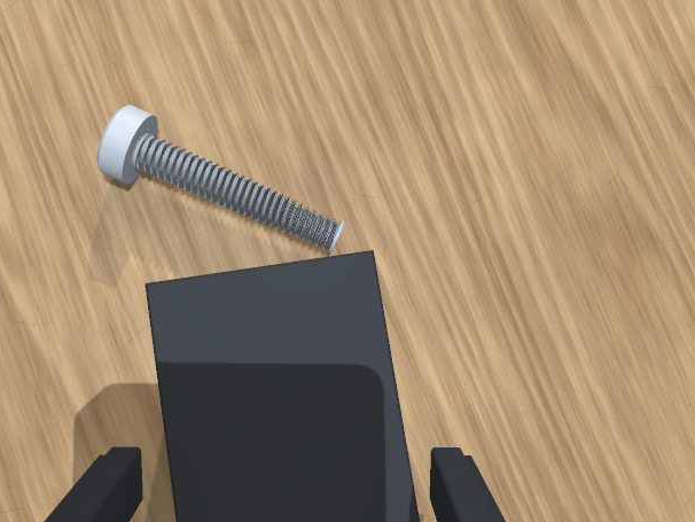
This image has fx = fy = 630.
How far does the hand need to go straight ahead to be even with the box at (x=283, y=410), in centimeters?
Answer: 1.4 cm
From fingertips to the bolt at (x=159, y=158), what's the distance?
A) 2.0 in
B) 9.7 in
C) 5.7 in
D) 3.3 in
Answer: C)
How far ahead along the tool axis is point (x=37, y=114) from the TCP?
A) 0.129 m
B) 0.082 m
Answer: A)
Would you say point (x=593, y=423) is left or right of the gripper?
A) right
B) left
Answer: A)
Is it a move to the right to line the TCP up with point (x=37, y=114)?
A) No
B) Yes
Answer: A)
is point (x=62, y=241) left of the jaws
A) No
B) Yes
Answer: B)
